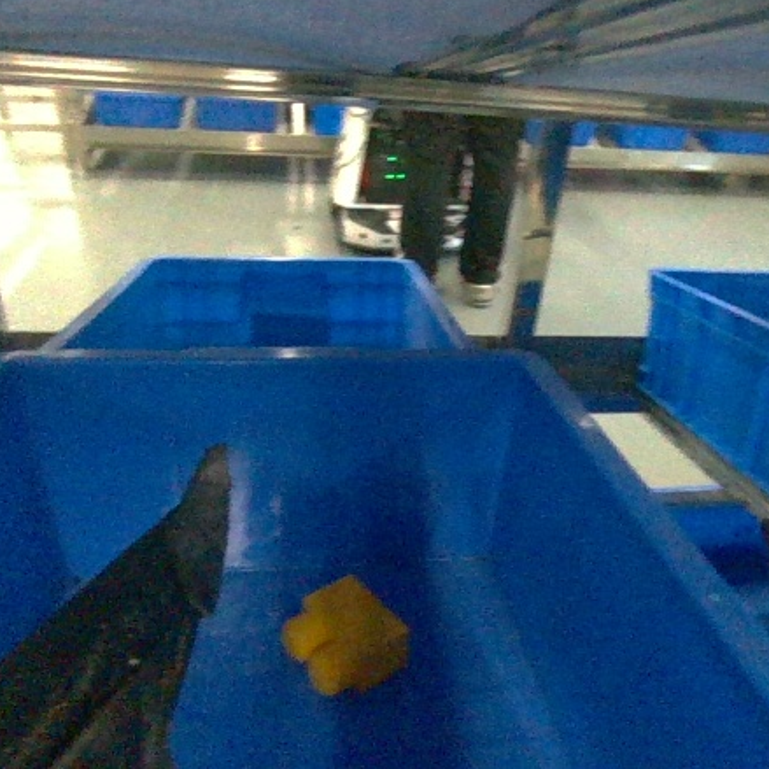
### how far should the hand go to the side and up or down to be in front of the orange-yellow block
left: 55 mm, down: 289 mm

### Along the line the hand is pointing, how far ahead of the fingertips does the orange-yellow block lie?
approximately 204 mm

